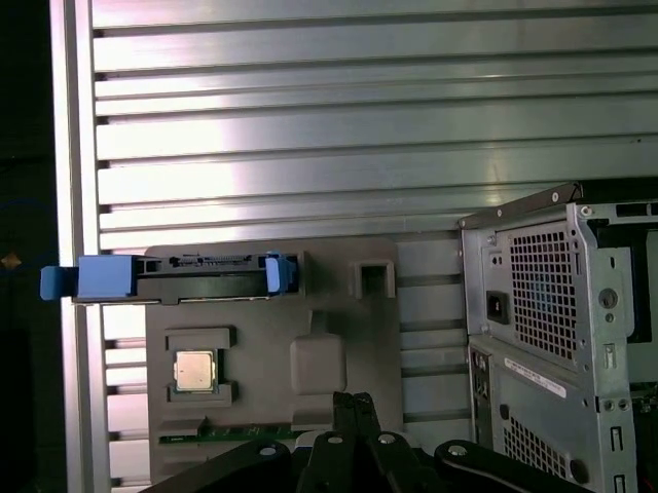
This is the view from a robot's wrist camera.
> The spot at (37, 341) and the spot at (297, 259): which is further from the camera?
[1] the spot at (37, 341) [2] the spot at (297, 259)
1
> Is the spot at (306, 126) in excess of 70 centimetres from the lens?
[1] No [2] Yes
1
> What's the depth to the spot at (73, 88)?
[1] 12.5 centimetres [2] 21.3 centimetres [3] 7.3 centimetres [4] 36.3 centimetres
4
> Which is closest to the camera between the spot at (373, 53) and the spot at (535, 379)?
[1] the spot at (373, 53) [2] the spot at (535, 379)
2
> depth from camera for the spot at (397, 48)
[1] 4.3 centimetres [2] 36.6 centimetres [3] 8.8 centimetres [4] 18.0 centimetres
2
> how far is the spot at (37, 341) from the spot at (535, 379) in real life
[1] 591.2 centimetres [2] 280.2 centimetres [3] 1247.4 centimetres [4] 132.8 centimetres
4
